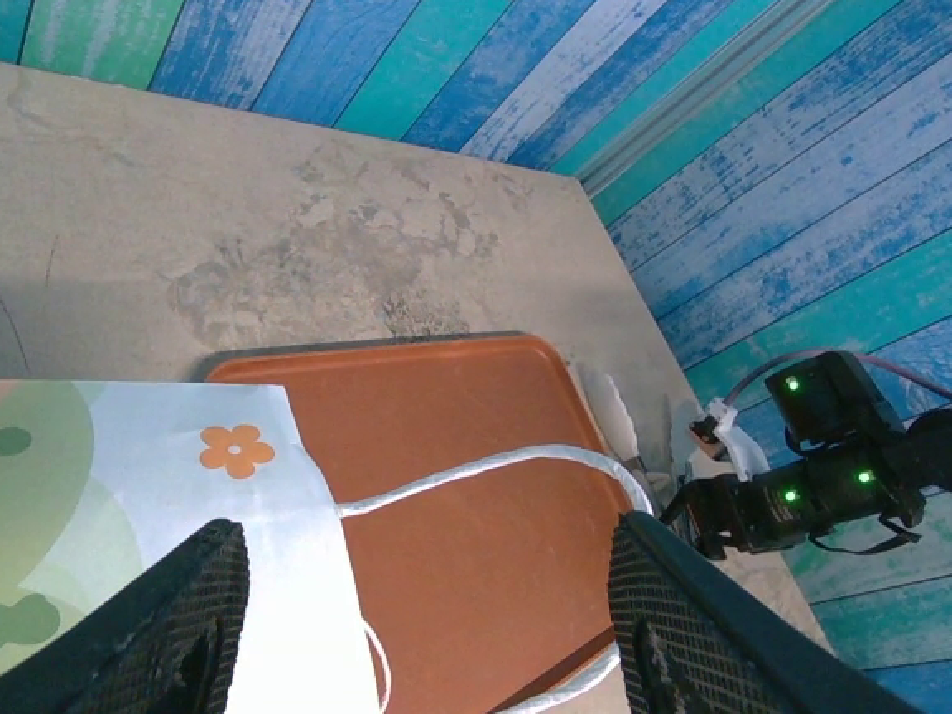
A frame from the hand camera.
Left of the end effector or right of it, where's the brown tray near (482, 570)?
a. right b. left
a.
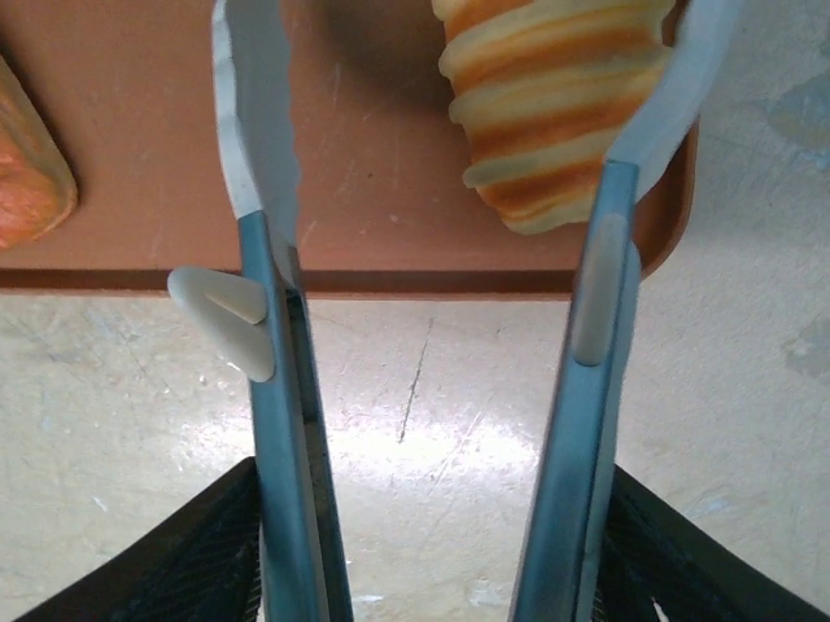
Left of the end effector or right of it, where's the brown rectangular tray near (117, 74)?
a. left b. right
a.
